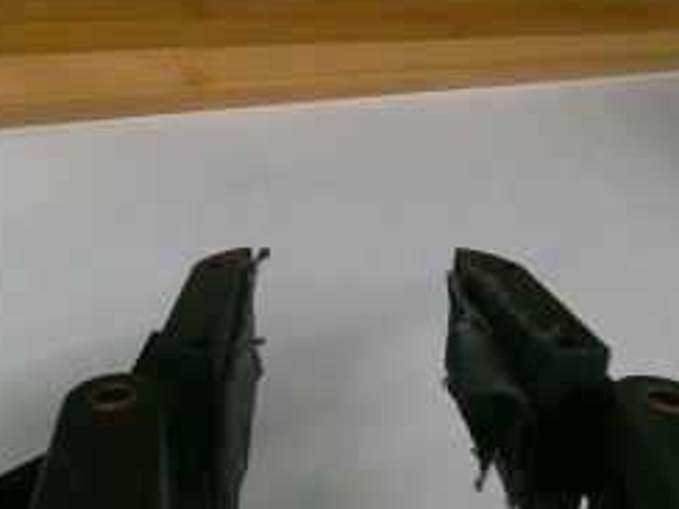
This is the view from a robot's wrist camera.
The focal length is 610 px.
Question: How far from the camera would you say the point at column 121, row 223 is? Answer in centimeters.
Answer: 16.5 centimetres.

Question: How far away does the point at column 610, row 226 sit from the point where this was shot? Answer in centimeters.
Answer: 23.3 centimetres.

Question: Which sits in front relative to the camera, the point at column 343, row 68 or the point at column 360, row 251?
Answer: The point at column 360, row 251.

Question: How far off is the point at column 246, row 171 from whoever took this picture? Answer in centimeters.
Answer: 19.1 centimetres.

